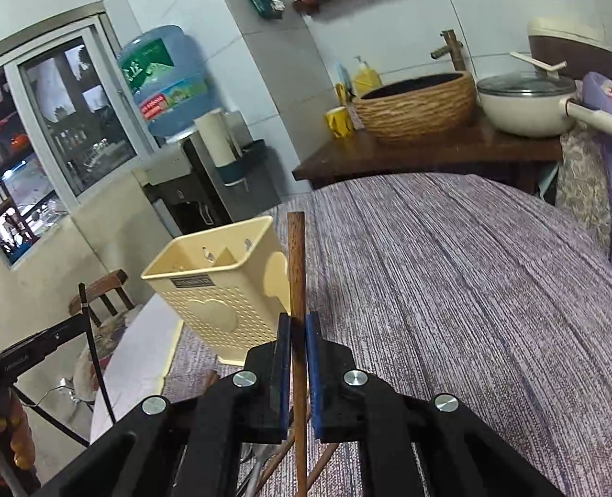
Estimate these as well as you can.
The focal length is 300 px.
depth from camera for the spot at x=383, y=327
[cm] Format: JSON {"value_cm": 30.0}
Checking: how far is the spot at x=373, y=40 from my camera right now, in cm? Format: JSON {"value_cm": 87.9}
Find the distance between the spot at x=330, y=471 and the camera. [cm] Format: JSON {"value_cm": 19.1}
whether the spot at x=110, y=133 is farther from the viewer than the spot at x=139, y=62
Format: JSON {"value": true}
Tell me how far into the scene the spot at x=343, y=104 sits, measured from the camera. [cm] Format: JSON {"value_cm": 107.4}
